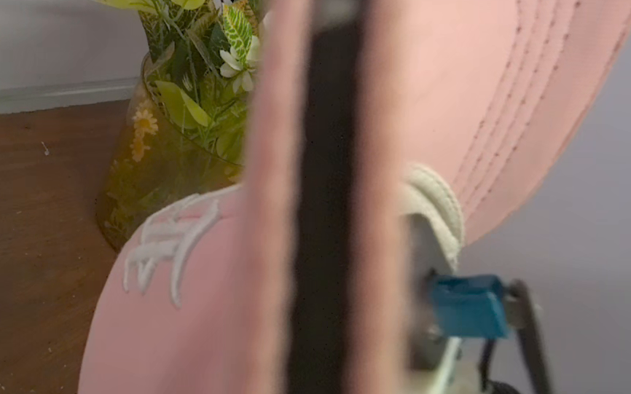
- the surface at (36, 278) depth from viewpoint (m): 0.40
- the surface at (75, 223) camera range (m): 0.46
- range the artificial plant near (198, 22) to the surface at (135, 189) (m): 0.16
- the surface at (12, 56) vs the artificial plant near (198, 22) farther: surface at (12, 56)
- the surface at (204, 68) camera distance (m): 0.38
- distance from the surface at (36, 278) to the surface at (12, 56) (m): 0.23
